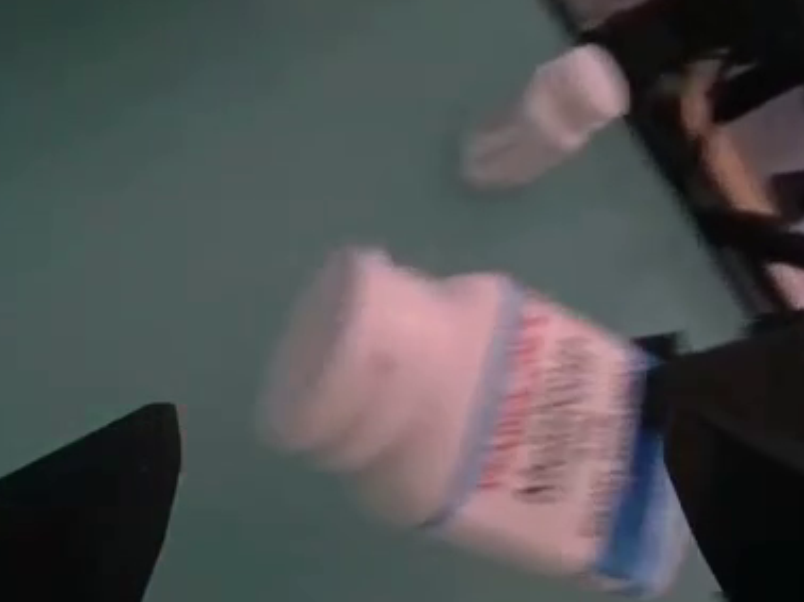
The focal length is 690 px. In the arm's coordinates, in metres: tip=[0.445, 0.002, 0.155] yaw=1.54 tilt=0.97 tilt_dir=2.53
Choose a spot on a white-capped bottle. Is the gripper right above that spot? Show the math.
White-capped bottle: at (454, 392)
Where the gripper would land: (362, 454)
Gap right in the image ≈ 0.015 m
Gap up in the image ≈ 0.012 m
Image right, in the arm's axes = (cos(yaw), sin(yaw)) = (cos(1.54), sin(1.54)) = (0.031, 1.000)
Image up, in the arm's axes = (-sin(yaw), cos(yaw)) = (-1.000, 0.031)
Move = gap right × image right + gap up × image up = 0.015 × (0.031, 1.000) + 0.012 × (-1.000, 0.031) = (-0.012, 0.015) m
New position = tip + move = (0.445, 0.002) + (-0.012, 0.015) = (0.433, 0.017) m
Length of the move = √((-0.012)² + 0.015²) = 0.019 m
Lined up (within 0.02 m)? 0.019 < 0.02, so yes
